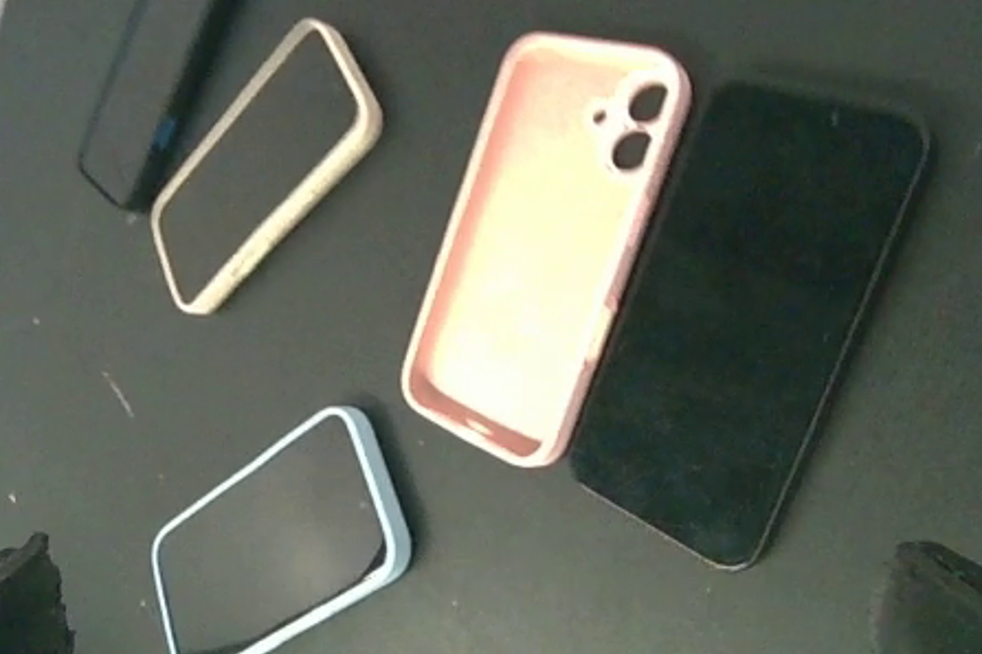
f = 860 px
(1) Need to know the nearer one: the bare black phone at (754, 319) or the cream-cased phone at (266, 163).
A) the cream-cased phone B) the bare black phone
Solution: B
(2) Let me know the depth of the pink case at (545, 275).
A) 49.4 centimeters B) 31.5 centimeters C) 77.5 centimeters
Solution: B
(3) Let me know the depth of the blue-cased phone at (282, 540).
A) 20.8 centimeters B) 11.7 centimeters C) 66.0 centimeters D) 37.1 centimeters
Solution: D
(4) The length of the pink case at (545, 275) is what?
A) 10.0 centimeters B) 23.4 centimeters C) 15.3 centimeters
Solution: C
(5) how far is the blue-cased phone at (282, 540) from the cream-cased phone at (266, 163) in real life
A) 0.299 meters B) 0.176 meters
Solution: B
